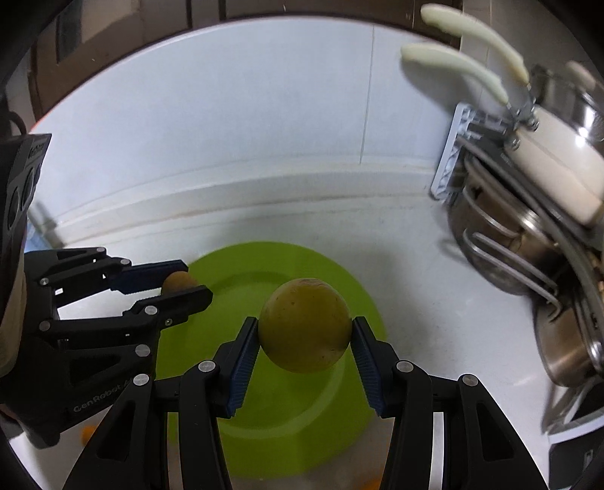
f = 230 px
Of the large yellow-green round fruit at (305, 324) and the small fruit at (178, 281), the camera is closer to the large yellow-green round fruit.
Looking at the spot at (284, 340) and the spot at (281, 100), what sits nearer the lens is the spot at (284, 340).
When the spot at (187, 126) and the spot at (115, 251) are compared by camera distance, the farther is the spot at (115, 251).
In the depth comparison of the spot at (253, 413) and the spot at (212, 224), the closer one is the spot at (253, 413).
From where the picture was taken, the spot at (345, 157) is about 29.7 centimeters away.
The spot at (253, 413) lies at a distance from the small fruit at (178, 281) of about 11.8 centimeters.
